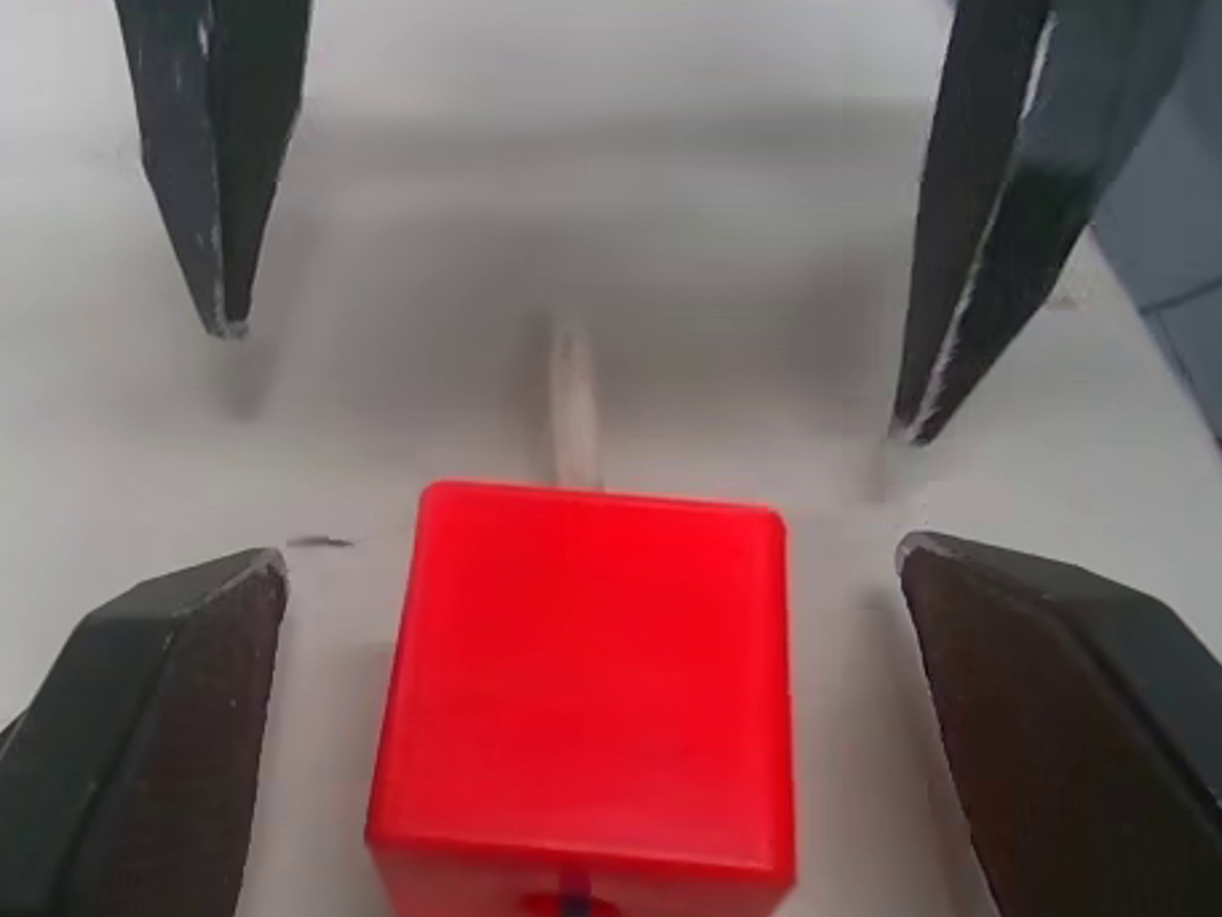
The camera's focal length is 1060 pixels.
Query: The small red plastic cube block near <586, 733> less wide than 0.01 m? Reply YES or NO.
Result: NO
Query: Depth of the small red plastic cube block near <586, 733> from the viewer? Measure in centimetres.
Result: Somewhere near 7 cm.
